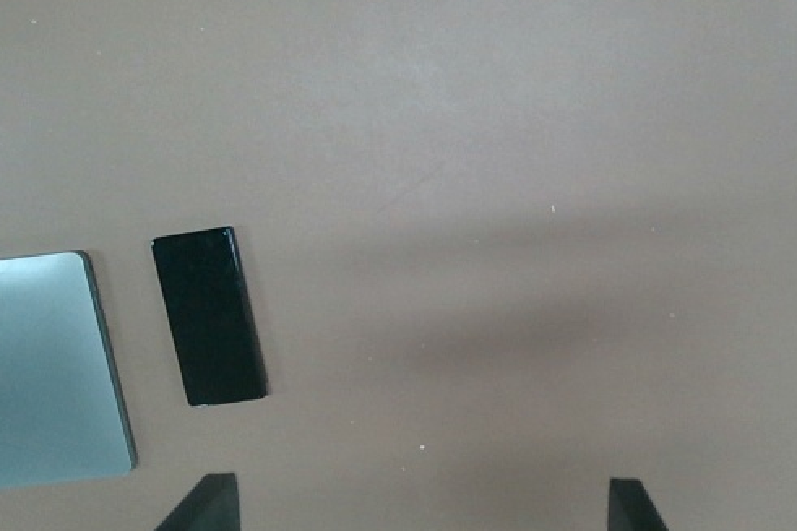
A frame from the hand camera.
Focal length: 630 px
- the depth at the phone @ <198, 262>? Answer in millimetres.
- 550 mm.
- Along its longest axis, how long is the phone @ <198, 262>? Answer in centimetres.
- 15.8 cm.
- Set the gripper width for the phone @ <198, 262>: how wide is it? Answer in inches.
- 2.9 in.
